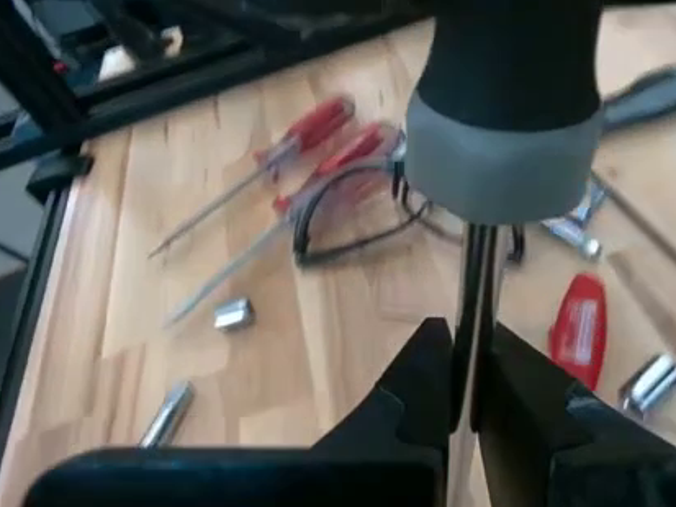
Point (58, 87) is less than 1000 millimeters from camera, true? Yes or no?
Yes.
Does point (279, 136) fall at a range of less than 270 millimeters from the camera? Yes or no?
No.
Estimate the distance from the camera to point (49, 221). In mm, please. A rough figure will do. Just the number.
471
Compared with point (61, 20), is point (503, 352) farther from the camera? Yes or no?
No.
Along the viewing direction, how far away is point (216, 293), in mm? A rough figure will do. Just the number.
361
